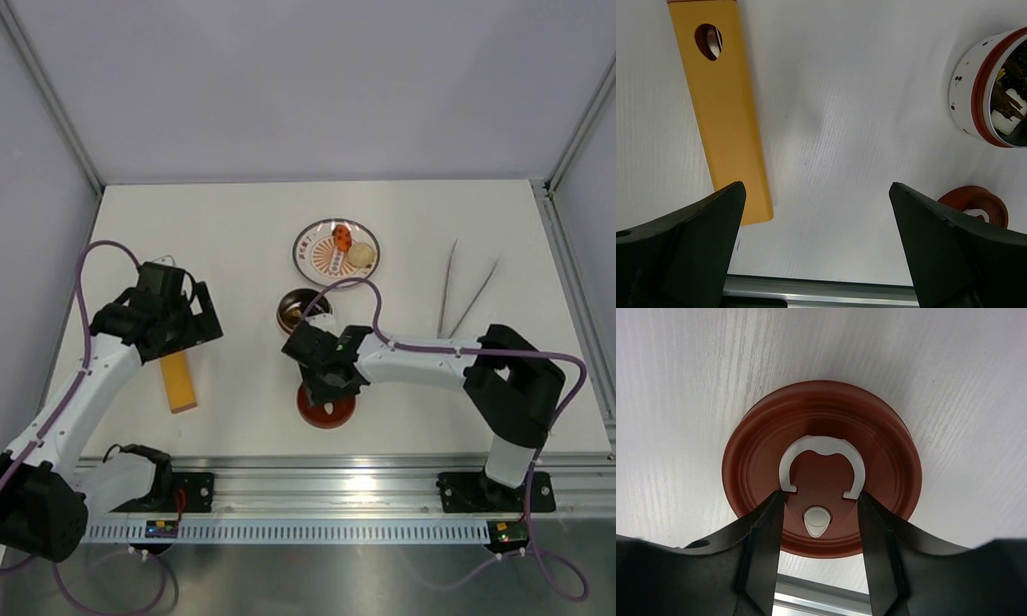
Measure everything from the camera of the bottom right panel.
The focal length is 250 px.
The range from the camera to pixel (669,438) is 15 cm.
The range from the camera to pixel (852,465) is 13 cm.
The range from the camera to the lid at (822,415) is 12 cm.
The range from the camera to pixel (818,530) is 16 cm.
